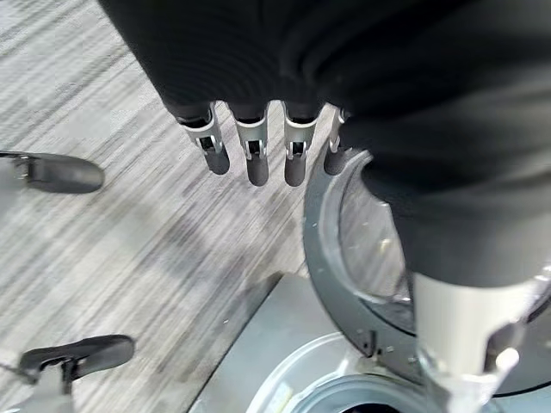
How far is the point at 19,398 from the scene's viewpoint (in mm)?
433

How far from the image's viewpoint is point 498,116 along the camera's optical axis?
43mm

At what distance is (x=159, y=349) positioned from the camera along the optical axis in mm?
558

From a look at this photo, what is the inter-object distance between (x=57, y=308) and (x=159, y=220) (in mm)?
224

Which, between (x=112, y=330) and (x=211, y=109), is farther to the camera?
(x=112, y=330)

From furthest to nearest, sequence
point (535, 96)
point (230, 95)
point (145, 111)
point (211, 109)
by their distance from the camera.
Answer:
1. point (145, 111)
2. point (211, 109)
3. point (230, 95)
4. point (535, 96)

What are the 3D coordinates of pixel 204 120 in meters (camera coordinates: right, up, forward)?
(-0.033, 0.044, 0.116)

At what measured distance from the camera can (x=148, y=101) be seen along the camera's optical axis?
1.724ft

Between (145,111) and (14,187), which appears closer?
(14,187)

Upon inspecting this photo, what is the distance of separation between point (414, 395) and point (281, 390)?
0.745 ft

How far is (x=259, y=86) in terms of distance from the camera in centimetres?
7.2

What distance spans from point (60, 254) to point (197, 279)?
245 mm

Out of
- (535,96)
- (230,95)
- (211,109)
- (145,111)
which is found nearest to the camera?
(535,96)

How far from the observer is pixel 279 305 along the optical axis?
0.619 m

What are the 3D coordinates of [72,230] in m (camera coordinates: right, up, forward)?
(-0.370, -0.014, 0.478)

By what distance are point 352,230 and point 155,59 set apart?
37.4 centimetres

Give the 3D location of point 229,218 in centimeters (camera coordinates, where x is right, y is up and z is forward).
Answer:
(-12.2, 0.8, 62.4)

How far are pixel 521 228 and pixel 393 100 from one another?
3.6cm

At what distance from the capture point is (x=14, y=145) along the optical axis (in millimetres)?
425

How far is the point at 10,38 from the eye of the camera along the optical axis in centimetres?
41.2

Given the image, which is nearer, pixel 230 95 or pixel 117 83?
pixel 230 95

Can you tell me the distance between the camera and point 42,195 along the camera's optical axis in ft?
1.477

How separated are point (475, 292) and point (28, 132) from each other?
610mm
